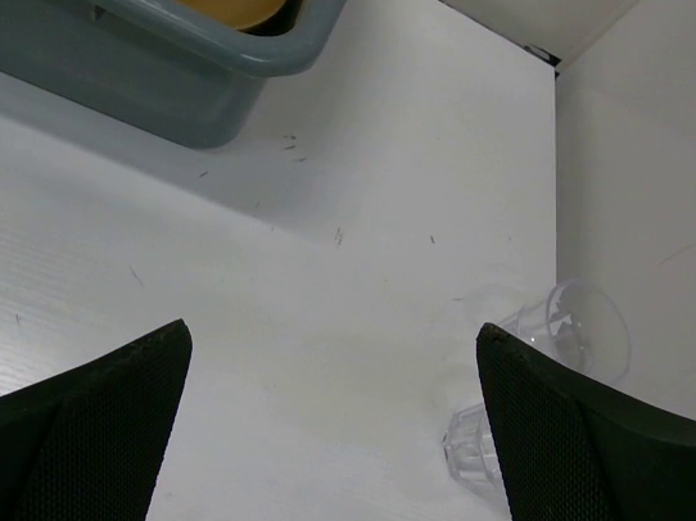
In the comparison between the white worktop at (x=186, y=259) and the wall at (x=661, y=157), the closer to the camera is the white worktop.
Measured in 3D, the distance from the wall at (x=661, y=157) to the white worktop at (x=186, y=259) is 433 millimetres.
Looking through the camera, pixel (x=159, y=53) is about 292 millimetres away.
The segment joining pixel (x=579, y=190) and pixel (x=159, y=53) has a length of 451 millimetres.
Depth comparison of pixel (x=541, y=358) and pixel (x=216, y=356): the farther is pixel (x=216, y=356).
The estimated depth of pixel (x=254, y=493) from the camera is 313 millimetres.
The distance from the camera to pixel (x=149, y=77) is 320 millimetres.
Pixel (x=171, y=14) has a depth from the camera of 249 millimetres.
